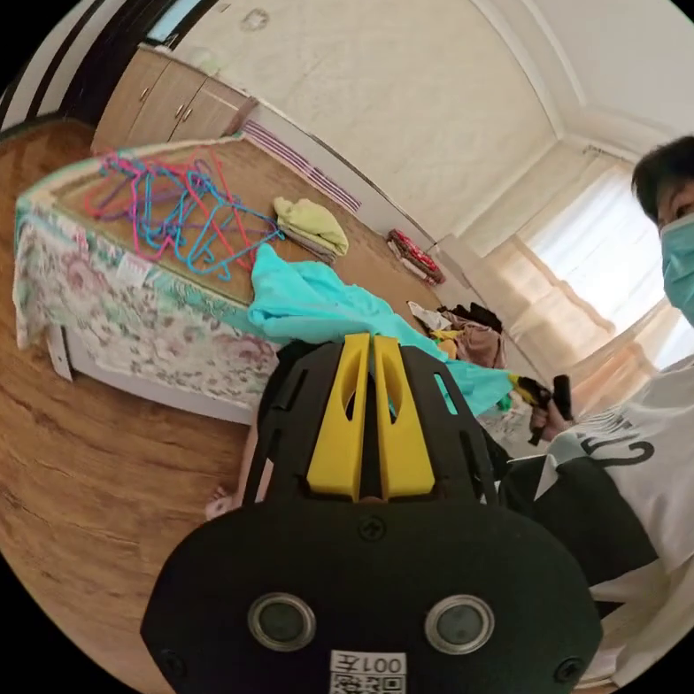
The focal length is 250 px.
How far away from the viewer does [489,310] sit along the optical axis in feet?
6.135

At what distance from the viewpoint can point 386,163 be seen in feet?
6.287

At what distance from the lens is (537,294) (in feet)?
5.245

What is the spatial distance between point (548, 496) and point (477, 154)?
2921 mm

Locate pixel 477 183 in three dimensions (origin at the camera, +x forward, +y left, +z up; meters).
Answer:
(2.090, -1.364, 1.766)

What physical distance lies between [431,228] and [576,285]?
5.317 feet

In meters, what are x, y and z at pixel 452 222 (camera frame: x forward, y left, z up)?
(2.415, -1.159, 1.397)

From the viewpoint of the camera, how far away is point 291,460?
69 mm

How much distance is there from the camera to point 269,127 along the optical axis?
1552mm

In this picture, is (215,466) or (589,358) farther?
(589,358)

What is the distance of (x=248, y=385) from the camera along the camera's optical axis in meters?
0.553

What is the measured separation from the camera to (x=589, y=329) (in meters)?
1.216

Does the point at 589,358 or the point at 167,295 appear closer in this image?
the point at 167,295

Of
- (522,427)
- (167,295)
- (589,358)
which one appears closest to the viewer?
(167,295)

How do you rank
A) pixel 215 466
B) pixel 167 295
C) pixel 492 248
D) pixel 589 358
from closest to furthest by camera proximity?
pixel 167 295 < pixel 215 466 < pixel 589 358 < pixel 492 248

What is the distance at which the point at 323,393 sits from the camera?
8.9 centimetres

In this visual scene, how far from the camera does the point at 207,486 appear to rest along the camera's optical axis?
0.662 m

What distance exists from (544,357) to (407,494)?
1953 mm

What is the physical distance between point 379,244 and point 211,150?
1472 millimetres

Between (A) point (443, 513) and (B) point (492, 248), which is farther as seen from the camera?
(B) point (492, 248)

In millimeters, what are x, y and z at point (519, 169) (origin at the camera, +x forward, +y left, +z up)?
(1936, -1897, 2023)

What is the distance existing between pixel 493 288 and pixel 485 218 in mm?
996

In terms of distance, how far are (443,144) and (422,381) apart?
107.13 inches
